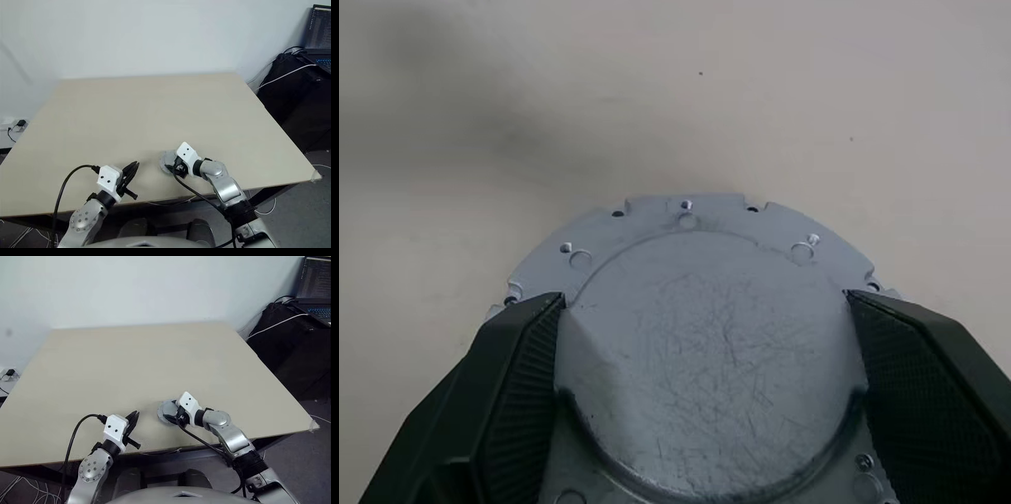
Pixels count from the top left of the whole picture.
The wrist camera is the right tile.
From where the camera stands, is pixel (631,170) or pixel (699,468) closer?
Pixel (699,468).

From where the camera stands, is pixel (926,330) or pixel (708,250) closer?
Pixel (926,330).

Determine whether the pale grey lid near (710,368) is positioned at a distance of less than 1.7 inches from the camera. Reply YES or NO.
NO.

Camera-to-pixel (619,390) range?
3.4 inches.

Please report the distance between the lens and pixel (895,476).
3.1 inches.

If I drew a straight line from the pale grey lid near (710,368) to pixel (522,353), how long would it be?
1.3 inches.

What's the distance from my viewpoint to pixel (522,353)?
2.8 inches.

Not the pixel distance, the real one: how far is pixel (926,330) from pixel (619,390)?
1.9 inches.

